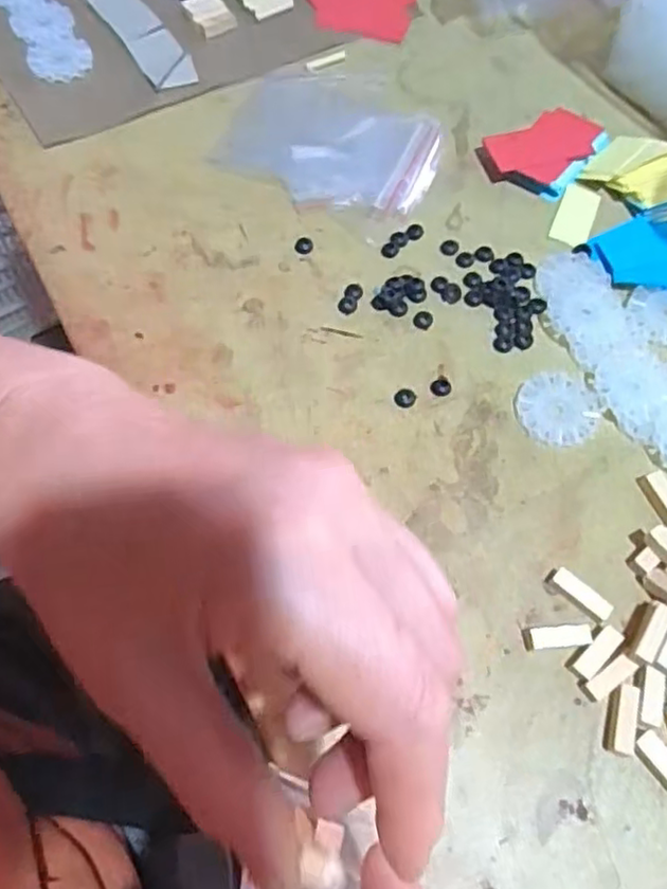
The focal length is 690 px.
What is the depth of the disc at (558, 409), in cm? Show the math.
Edge pixels: (514, 410), (603, 410)
Real size ≈ 4.4 cm
Size in the image = 603 - 514 = 89 px
Distance from the camera = focal length × real size / size in the image = 690 × 4.4 / 89 = 34.1 cm
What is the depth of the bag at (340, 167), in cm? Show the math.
Edge pixels: (237, 109), (427, 192)
Real size ≈ 12.8 cm
Size in the image = √((427 - 237)² + (192 - 109)²) = 207 px
Distance from the camera = focal length × real size / size in the image = 690 × 12.8 / 207 = 42.7 cm
